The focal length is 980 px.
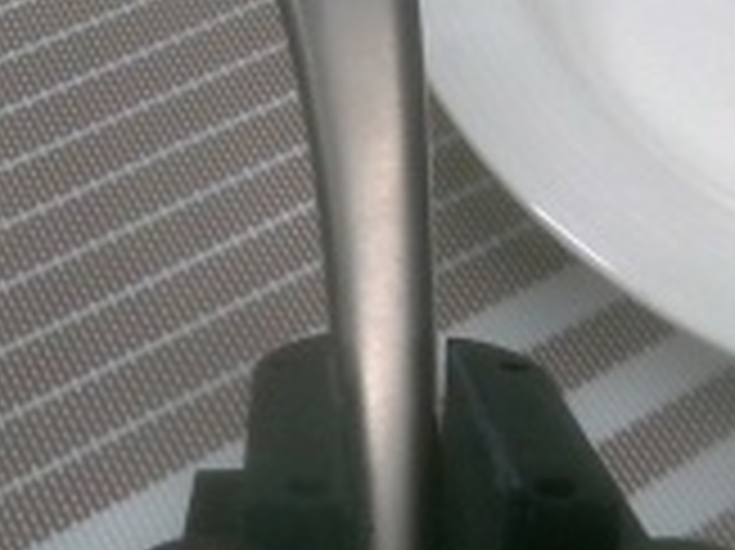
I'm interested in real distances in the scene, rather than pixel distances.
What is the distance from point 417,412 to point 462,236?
11.5cm

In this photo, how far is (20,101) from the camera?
0.21m

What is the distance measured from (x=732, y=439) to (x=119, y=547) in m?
0.12

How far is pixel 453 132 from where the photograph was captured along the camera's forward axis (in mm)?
215

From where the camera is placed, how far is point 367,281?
9.4 centimetres

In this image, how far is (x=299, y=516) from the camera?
0.07m

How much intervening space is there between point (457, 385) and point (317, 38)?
0.04 m

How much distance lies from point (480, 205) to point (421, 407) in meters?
0.12

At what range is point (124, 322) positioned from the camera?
0.19 meters

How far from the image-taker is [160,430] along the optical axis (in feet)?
0.58

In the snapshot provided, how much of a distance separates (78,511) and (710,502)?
116mm

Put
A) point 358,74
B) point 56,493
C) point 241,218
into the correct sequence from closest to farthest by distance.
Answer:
point 358,74, point 56,493, point 241,218

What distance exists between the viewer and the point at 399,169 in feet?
0.32

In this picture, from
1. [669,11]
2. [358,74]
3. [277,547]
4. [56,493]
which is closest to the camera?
[277,547]

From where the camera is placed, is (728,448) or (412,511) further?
(728,448)

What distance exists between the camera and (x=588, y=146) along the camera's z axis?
0.604 feet

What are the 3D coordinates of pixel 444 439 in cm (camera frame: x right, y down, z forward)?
(0.7, 1.6, 9.2)

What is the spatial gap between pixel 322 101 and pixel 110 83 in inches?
4.90

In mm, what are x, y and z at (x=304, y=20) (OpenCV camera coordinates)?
(-7, -26, 103)

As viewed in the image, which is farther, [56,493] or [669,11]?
[669,11]

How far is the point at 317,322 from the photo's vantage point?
192 millimetres

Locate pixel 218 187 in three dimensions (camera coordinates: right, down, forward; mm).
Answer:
(-31, -18, 203)

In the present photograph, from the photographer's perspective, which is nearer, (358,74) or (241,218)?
(358,74)
